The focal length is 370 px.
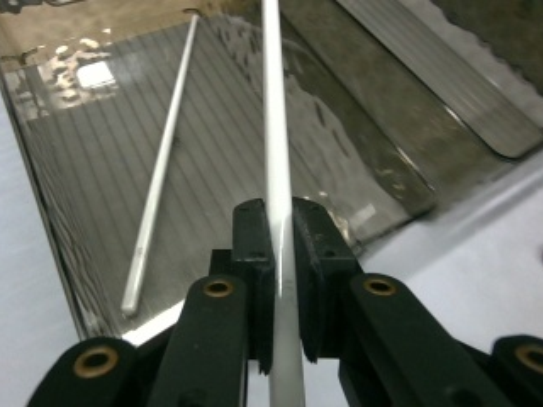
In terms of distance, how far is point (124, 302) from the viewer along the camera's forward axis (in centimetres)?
19.0

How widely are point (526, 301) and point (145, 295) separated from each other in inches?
9.04

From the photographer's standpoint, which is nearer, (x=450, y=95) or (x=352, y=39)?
(x=352, y=39)

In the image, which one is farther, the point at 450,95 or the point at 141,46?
the point at 450,95

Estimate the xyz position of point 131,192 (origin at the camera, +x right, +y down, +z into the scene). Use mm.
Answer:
(-88, -7, 225)

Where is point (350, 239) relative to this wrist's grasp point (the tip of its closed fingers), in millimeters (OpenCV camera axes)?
(47, 15, 121)

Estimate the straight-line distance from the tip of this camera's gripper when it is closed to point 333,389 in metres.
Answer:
0.124

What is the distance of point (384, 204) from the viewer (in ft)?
0.827

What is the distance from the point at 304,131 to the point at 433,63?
0.481 feet

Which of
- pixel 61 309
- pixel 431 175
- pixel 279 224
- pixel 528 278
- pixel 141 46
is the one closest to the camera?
pixel 279 224

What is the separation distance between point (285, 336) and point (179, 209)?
0.155m

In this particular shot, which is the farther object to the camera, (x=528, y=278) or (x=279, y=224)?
(x=528, y=278)

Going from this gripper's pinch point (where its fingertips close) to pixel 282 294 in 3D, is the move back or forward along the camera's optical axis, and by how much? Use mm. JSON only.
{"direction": "back", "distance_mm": 23}

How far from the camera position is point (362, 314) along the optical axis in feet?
0.213

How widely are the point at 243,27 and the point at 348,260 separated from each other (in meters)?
0.279

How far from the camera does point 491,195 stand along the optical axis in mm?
269

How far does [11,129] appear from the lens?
235mm

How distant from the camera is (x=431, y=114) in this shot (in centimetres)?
20.3

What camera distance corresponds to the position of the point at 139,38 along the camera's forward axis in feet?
0.945

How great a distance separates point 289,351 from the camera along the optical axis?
0.083 m

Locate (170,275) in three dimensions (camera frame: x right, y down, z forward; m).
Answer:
(-0.057, 0.041, 0.205)

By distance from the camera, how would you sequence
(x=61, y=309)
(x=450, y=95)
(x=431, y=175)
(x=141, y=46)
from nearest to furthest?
(x=61, y=309)
(x=431, y=175)
(x=141, y=46)
(x=450, y=95)

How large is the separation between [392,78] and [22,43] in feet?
0.881

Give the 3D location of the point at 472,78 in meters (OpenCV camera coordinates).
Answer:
(0.169, -0.105, 0.322)

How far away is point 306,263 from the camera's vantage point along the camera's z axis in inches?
3.31

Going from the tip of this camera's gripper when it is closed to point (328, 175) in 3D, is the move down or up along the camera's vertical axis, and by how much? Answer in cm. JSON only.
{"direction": "up", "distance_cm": 2.7}

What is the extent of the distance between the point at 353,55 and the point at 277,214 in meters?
0.161
